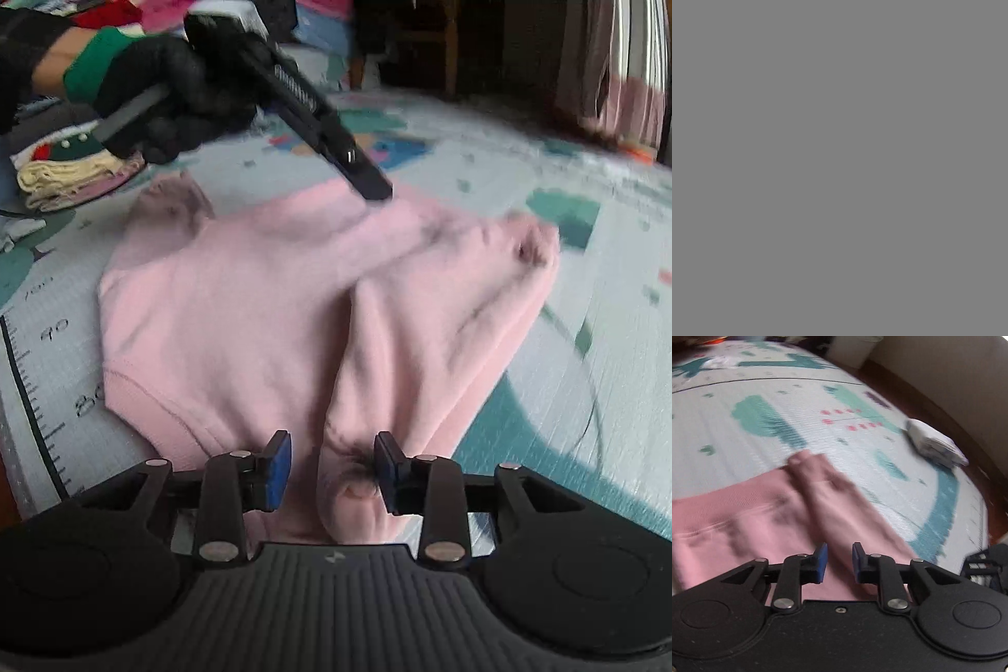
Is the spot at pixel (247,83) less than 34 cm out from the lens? yes
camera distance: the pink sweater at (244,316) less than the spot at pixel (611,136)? yes
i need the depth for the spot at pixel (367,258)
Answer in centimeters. 30.3 cm
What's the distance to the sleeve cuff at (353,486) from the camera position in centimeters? 14.3 cm
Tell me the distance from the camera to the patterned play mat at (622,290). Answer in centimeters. 28.6 cm
